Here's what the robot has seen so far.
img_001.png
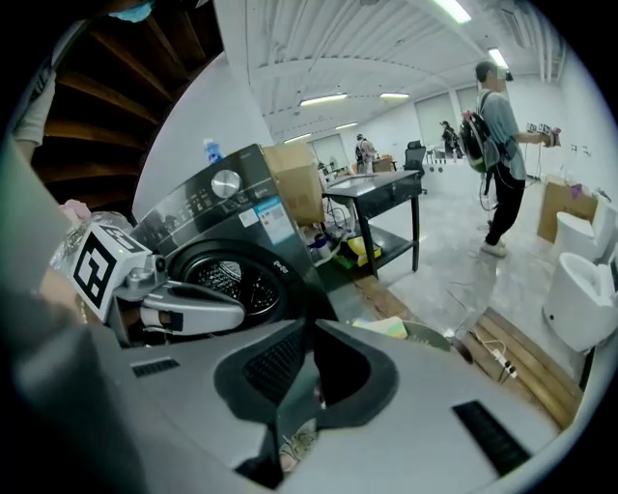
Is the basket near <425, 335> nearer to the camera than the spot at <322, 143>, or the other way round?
The basket near <425, 335>, I think.

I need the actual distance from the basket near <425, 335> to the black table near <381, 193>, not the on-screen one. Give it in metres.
Roughly 0.641 m.

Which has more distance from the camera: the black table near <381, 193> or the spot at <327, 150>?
The spot at <327, 150>, I'd say.

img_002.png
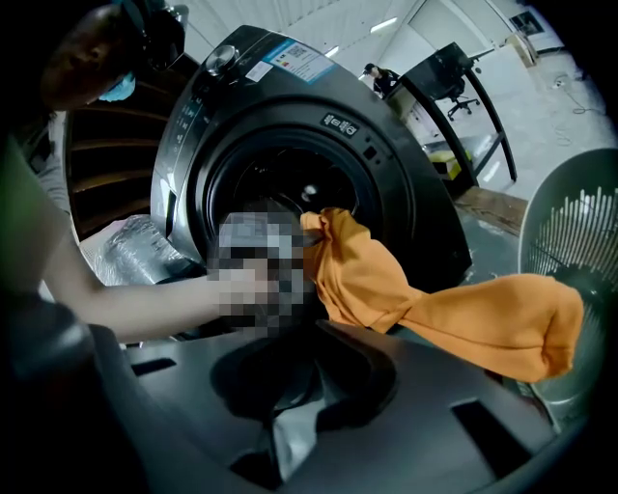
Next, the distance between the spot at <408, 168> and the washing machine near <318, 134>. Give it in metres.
They're about 0.160 m apart.

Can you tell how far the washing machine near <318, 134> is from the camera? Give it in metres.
Roughly 0.195 m.

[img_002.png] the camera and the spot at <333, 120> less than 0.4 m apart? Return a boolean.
true

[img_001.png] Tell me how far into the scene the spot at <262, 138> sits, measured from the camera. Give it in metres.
Close to 1.497 m.

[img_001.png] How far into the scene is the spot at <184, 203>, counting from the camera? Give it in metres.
Somewhere near 0.274 m.

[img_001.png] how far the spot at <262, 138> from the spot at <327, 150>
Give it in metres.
Somewhere around 4.025 m.

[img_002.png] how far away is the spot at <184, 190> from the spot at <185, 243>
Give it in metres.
The distance is about 0.156 m.

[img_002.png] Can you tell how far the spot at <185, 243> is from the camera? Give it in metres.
Estimated at 0.324 m.

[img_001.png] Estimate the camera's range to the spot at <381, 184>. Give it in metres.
Somewhere near 0.677 m.

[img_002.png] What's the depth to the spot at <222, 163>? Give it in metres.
0.224 m.

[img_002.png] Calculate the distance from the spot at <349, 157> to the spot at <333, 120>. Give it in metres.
approx 0.065 m

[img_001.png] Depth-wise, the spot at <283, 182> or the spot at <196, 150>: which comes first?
Going with the spot at <283, 182>.

